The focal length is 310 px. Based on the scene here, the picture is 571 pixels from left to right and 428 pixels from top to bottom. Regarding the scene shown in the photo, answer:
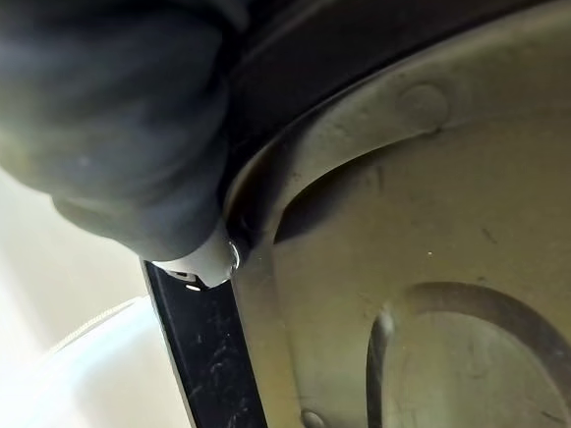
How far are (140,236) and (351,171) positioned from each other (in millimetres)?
58

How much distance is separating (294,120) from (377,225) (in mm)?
38

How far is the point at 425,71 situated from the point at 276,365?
10.9 cm

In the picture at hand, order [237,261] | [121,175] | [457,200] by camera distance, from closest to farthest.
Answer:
[121,175]
[457,200]
[237,261]

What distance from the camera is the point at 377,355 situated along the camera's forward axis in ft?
0.339

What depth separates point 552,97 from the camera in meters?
0.064

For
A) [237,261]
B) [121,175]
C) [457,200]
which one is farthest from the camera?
[237,261]

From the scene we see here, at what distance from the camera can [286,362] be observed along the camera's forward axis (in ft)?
0.388

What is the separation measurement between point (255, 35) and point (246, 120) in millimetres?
19

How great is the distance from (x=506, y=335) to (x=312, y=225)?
2.33 inches

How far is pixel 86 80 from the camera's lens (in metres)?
0.047

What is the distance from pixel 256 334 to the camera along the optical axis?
0.117 m

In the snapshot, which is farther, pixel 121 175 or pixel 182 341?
pixel 182 341

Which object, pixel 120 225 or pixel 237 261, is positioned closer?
pixel 120 225

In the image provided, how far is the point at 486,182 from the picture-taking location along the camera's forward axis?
76mm

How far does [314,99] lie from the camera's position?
2.96 inches

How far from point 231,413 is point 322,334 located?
2.03 inches

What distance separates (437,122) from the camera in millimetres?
74

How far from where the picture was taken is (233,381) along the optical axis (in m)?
0.118

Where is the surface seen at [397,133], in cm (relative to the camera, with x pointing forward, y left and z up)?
(7.8, -2.7, 1.9)

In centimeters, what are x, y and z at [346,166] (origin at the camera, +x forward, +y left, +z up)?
(8.7, -1.7, 1.3)

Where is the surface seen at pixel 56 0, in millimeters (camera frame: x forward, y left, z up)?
(41, 31, 29)

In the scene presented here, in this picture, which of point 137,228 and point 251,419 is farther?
point 251,419
